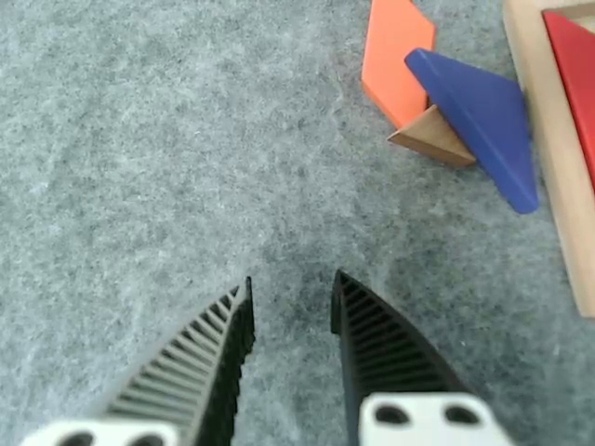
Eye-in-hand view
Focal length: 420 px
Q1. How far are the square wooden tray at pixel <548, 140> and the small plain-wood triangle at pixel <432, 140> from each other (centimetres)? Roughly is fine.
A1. 4 cm

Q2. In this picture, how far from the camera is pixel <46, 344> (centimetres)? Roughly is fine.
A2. 16 cm

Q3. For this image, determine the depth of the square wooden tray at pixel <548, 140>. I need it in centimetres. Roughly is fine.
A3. 14 cm

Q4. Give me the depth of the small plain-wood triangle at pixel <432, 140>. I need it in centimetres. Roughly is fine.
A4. 14 cm

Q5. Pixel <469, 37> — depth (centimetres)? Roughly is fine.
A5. 15 cm

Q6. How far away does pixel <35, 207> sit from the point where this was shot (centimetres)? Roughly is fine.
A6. 16 cm

